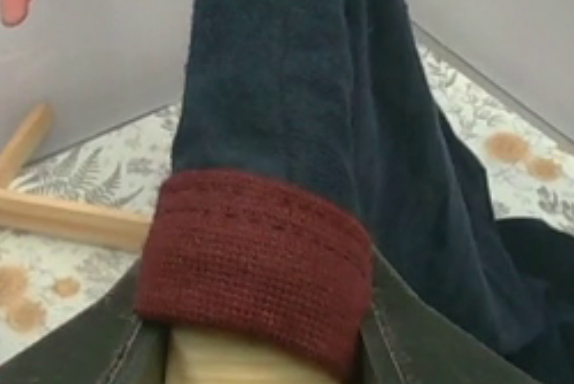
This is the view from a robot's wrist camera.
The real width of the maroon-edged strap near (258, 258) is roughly 1.7 cm.
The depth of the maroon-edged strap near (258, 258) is 9.6 cm.
